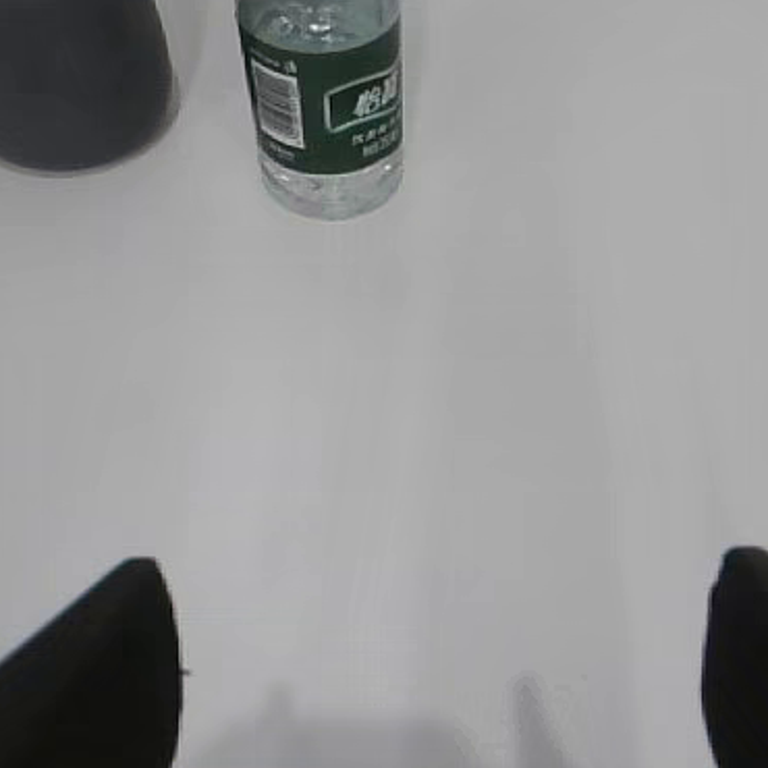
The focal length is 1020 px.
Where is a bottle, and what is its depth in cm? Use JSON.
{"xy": [318, 21], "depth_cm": 34.9}
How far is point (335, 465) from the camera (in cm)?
33.3
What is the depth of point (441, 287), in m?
0.380
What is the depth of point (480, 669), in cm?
29.6
